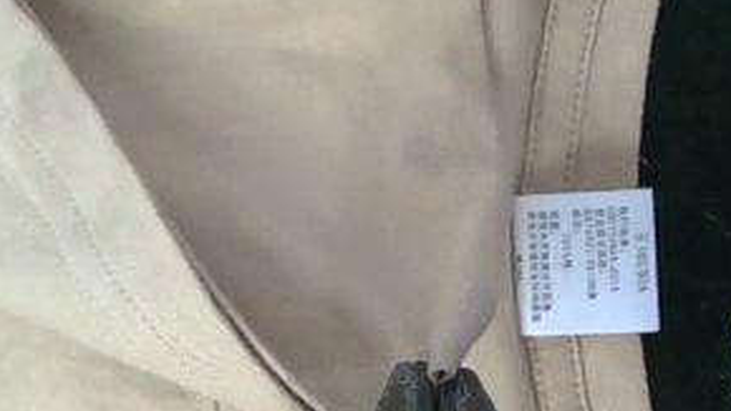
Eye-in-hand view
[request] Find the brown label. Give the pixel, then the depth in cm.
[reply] I don't see any brown label in this image.
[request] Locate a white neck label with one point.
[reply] [583, 263]
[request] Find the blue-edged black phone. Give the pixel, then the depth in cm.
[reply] No blue-edged black phone in view, so I can't say.
